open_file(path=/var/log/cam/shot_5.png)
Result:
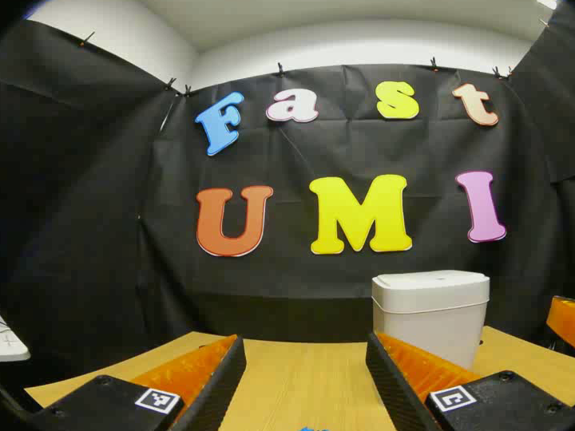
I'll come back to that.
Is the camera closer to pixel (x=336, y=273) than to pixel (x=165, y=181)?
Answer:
Yep
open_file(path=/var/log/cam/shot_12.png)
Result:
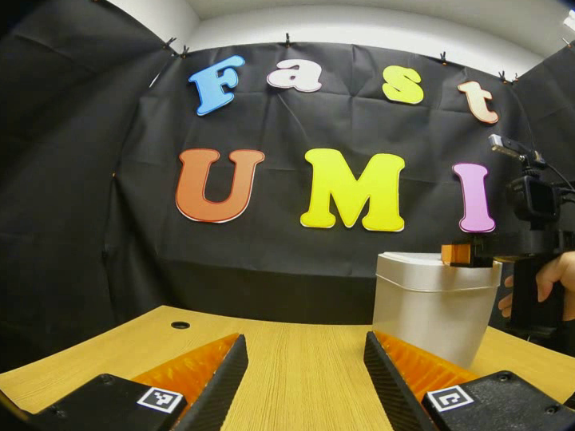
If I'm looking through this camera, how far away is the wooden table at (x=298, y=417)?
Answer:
Approximately 25.9cm
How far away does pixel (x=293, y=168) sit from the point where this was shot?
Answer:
Approximately 82.2cm
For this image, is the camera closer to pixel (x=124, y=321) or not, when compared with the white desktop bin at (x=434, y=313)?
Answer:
Nope
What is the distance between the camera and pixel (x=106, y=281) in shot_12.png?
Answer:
Approximately 67.0cm
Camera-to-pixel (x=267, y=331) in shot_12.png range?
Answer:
Approximately 61.3cm
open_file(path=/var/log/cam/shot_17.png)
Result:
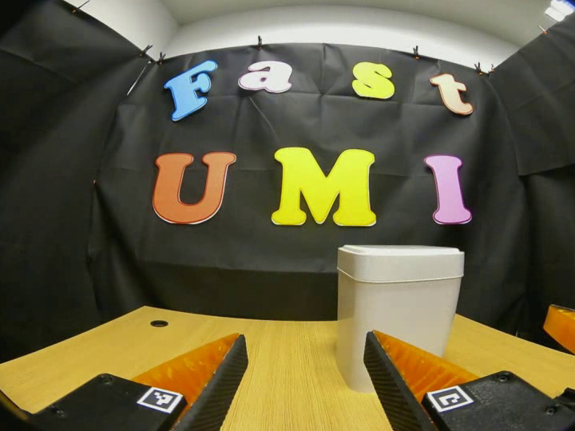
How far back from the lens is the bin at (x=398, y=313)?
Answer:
Approximately 30.0cm
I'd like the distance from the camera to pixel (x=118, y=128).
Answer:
Approximately 77.5cm
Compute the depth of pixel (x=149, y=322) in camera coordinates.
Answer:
Approximately 58.4cm
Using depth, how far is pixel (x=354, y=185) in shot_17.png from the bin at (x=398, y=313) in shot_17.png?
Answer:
Approximately 59.9cm
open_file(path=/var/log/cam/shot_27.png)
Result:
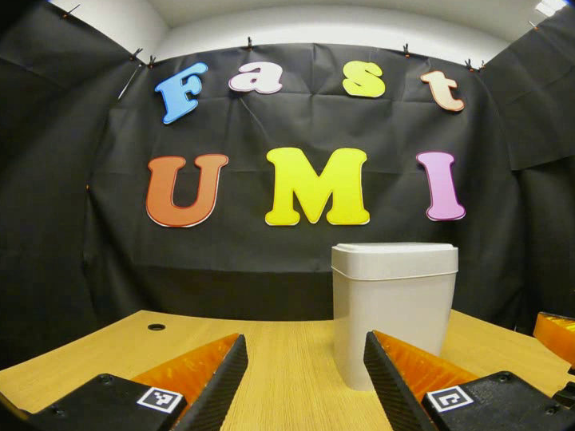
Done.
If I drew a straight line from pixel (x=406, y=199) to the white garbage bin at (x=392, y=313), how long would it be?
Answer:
Approximately 62.8cm
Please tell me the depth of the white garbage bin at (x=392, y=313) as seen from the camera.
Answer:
Approximately 30.3cm
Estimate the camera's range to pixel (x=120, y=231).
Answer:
Approximately 72.3cm
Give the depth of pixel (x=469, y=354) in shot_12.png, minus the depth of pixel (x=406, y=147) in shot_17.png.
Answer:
-58.0cm
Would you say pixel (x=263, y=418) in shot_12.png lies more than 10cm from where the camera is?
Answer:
Yep
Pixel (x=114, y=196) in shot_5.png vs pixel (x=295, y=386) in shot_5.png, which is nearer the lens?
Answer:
Pixel (x=295, y=386) in shot_5.png
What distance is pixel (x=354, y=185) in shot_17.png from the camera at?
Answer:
Approximately 83.1cm
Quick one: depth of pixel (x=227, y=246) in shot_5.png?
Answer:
Approximately 86.4cm
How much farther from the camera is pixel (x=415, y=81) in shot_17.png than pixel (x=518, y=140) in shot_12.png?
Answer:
20.9cm
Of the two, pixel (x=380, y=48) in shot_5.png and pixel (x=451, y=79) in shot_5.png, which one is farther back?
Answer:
Pixel (x=380, y=48) in shot_5.png
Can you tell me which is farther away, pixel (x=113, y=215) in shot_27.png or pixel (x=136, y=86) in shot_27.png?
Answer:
Pixel (x=136, y=86) in shot_27.png
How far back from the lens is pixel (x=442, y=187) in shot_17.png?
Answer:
Approximately 79.6cm
